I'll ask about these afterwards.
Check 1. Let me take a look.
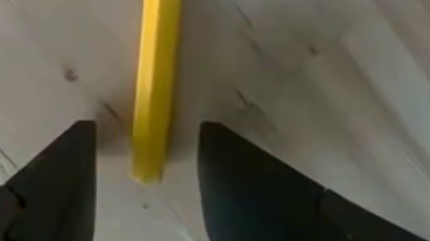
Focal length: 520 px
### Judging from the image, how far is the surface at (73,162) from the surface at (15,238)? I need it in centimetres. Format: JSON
{"result_cm": 2.4}

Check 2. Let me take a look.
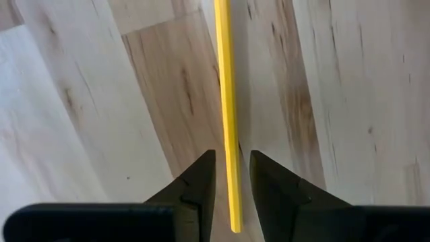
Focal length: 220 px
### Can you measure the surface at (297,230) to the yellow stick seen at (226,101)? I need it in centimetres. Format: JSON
{"result_cm": 7.0}

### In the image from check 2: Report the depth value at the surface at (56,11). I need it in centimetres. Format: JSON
{"result_cm": 10.9}

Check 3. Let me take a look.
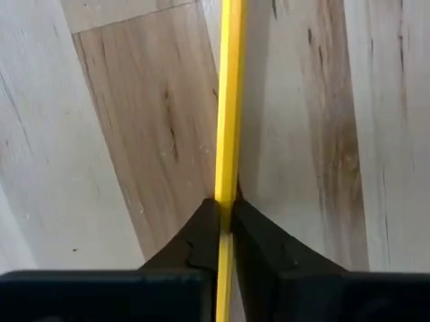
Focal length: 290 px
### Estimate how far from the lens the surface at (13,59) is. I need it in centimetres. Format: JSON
{"result_cm": 9.4}

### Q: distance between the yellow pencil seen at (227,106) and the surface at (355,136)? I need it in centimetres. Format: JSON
{"result_cm": 4.7}

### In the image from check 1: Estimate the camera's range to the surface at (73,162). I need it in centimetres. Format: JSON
{"result_cm": 8.2}

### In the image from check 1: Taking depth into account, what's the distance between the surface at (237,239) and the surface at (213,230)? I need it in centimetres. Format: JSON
{"result_cm": 1.2}

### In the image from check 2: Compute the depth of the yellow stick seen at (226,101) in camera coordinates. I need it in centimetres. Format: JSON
{"result_cm": 11.4}

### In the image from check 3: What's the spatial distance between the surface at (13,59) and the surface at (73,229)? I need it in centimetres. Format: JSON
{"result_cm": 6.4}

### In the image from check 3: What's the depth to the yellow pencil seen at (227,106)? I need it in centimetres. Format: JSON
{"result_cm": 9.7}

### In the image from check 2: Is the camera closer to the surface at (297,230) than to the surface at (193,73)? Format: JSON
{"result": true}

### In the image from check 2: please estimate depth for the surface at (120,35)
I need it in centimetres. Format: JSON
{"result_cm": 11.2}

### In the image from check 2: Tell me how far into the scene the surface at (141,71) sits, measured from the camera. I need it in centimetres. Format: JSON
{"result_cm": 11.6}

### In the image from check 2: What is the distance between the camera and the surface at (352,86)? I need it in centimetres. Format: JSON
{"result_cm": 11.8}

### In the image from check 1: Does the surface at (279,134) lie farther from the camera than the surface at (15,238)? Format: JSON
{"result": true}

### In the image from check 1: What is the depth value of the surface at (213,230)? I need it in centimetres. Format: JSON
{"result_cm": 10.0}

